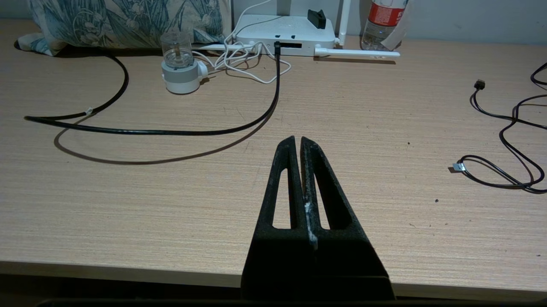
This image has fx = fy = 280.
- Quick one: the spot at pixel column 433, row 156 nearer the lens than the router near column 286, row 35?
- yes
